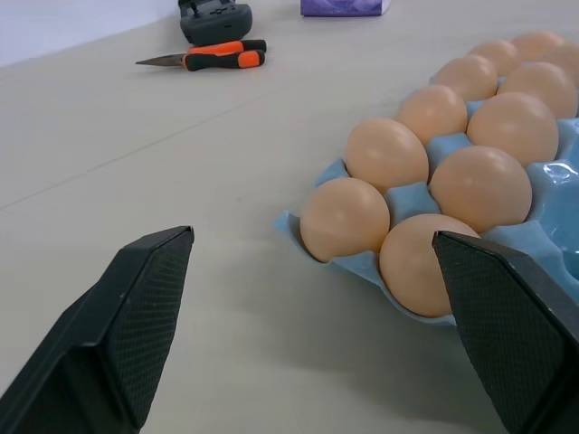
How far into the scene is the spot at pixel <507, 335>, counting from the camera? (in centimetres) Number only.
6.9

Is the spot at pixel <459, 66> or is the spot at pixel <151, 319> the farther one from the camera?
spot at pixel <459, 66>

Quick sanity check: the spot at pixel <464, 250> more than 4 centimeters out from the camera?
yes

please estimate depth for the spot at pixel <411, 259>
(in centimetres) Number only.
12.5

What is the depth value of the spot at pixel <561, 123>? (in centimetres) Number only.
18.3

